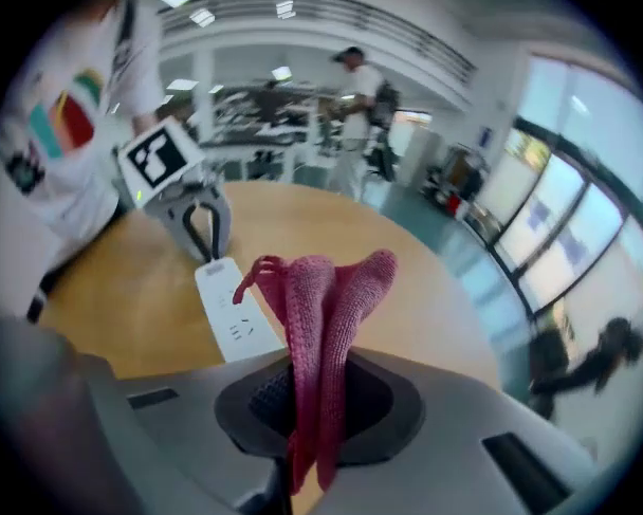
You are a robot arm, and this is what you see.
In terms of distance to the camera, between the point at (x=242, y=236) and the point at (x=462, y=255) the larger belongs to the point at (x=462, y=255).
The point at (x=215, y=361) sits 14.9 cm from the camera.
The camera sees the point at (x=448, y=251) at a depth of 212.1 cm.
